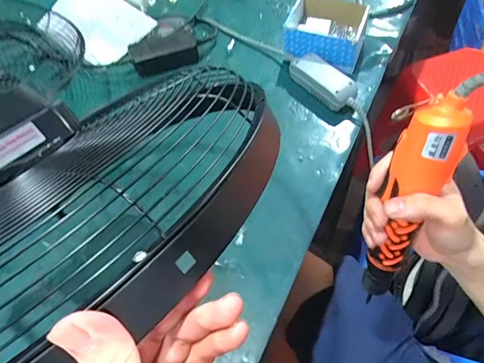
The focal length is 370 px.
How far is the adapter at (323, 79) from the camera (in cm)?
64.0
